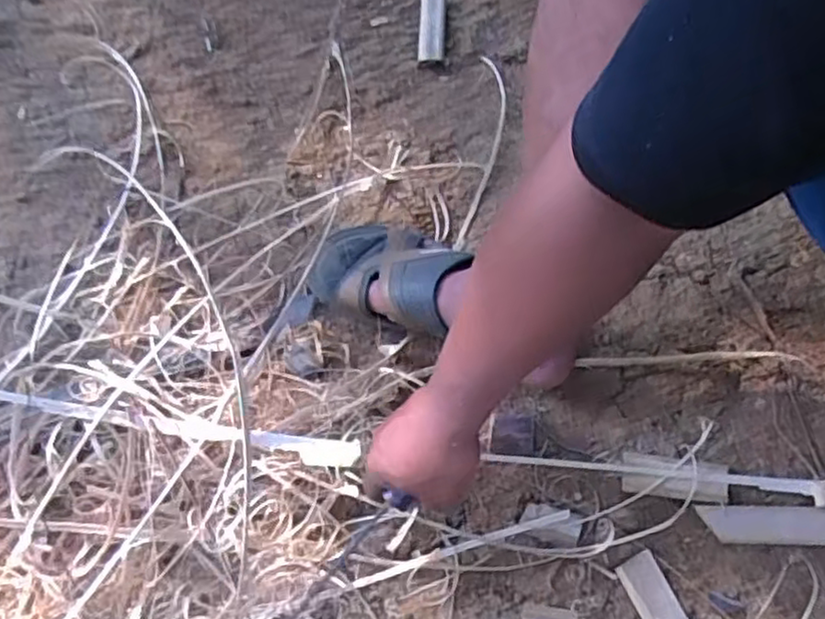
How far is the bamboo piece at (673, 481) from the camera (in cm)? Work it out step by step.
Edge pixels: (621, 475), (728, 489)
True size ≈ 10.3 cm
Size in pixels = √((728 - 621)² + (489 - 475)²) = 108 px
Focal length ≈ 700 px
Depth = focal length · true size / size in pixels = 700 · 10.3 / 108 = 66.8 cm
